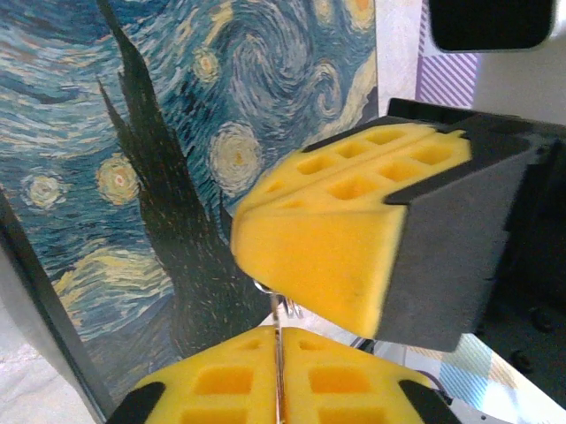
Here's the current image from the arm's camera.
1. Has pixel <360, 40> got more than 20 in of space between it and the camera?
no
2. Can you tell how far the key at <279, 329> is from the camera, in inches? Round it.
3 in
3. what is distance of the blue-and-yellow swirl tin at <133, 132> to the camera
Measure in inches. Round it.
4 in
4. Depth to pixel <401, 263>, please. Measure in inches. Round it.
3 in
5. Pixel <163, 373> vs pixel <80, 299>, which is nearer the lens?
pixel <163, 373>
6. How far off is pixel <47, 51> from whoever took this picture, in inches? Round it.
4 in
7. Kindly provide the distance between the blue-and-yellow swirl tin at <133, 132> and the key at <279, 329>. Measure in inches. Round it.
3 in
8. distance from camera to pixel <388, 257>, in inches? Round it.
3 in
